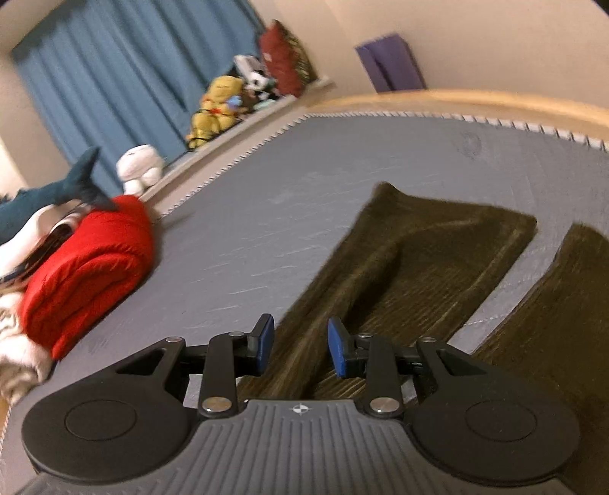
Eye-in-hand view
Do you think pixel (76,139) or the grey bed at (247,228) is closer to the camera?
=> the grey bed at (247,228)
which one closer to camera, the red folded blanket at (88,266) or pixel (420,66)?
=> the red folded blanket at (88,266)
Identify whichever of pixel (161,229) and pixel (77,129) lies farther from the camera.
=> pixel (77,129)
What's the distance to pixel (103,152) from the camera position? Round it.
=> 150 cm
What is the distance between the camera and pixel (182,71)? Round it.
=> 146 cm
How far does the camera sit from pixel (207,35)? Round it.
=> 146 cm
